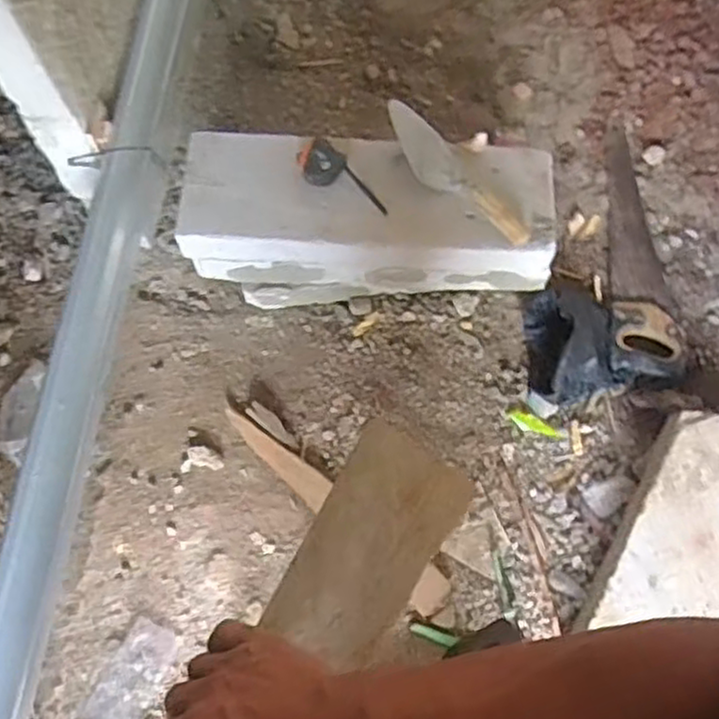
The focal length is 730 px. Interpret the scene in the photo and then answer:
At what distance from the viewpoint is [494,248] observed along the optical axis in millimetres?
1137

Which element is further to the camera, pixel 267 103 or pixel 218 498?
pixel 267 103

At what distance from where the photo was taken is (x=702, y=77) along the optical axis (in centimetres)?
137.0

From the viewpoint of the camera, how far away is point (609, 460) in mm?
1251

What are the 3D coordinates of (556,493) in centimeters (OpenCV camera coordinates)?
(33.2, 22.6, 123.7)

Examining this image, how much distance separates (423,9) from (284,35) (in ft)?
0.991

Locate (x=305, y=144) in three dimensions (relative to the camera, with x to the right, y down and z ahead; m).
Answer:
(-0.084, -0.335, 1.145)

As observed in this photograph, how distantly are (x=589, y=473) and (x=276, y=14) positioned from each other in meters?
1.113

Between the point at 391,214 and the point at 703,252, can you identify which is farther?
the point at 703,252

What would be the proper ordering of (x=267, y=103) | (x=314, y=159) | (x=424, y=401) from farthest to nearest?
(x=267, y=103) → (x=424, y=401) → (x=314, y=159)

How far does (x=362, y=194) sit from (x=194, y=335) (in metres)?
0.403

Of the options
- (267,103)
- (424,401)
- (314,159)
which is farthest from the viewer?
(267,103)

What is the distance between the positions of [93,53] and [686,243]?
104.5 centimetres

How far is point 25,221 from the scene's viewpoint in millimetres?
1370

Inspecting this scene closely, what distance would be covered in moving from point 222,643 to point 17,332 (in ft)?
3.446

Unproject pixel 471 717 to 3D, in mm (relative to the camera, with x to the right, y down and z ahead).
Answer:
(53, 167, 343)

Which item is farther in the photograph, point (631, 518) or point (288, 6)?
point (288, 6)

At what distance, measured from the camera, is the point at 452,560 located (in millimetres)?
1215

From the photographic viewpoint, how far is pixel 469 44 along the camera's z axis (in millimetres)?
1522

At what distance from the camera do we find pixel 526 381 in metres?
1.297

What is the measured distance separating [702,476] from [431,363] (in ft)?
1.561

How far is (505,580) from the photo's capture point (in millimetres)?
1194

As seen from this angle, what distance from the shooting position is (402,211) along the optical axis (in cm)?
115.7
